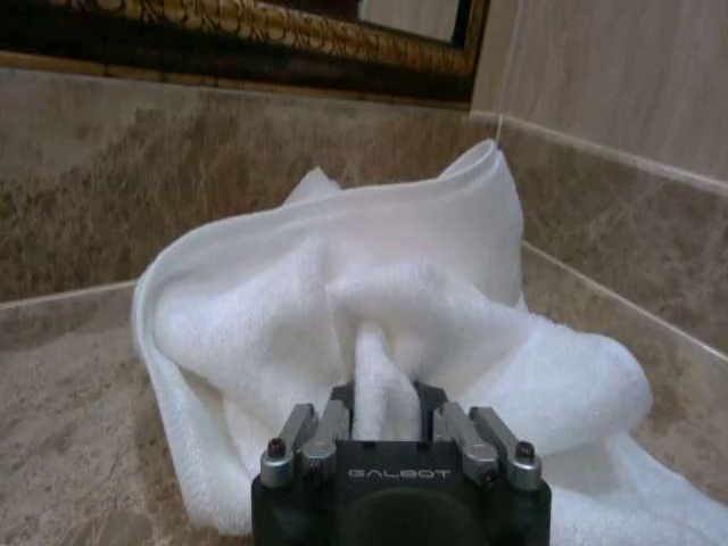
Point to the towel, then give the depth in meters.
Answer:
(377,307), 0.186 meters
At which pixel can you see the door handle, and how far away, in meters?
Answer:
This photo doesn't show any door handle.
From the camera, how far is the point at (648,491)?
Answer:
0.200 meters.
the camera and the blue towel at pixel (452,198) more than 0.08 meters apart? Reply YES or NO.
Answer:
No blue towel in view, so I can't say.
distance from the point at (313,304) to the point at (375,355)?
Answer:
Around 0.036 meters.
